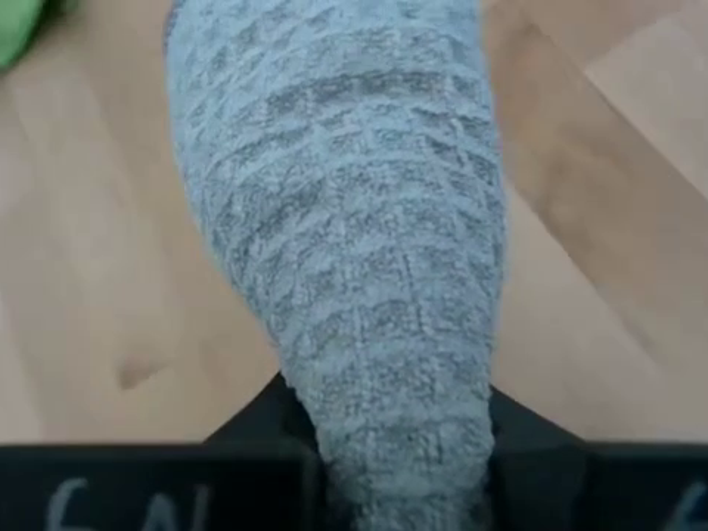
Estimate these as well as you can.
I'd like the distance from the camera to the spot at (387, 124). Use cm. 6.8cm.
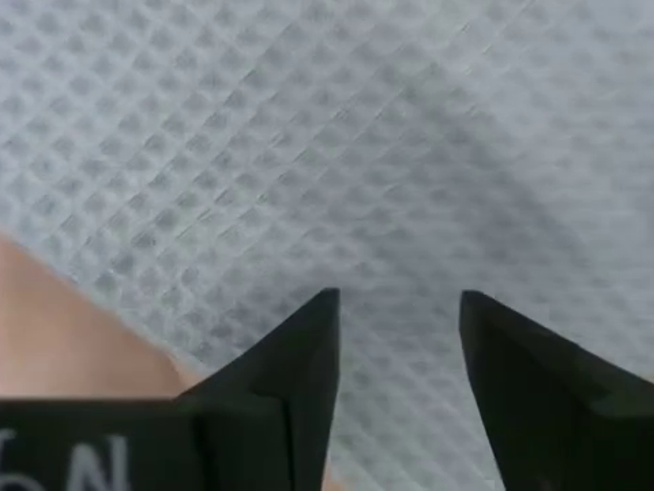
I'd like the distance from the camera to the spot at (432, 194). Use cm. 11.2cm.
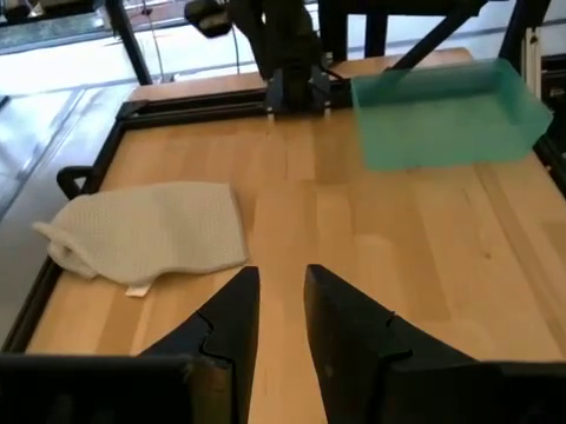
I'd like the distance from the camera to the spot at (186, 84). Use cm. 87.6cm.
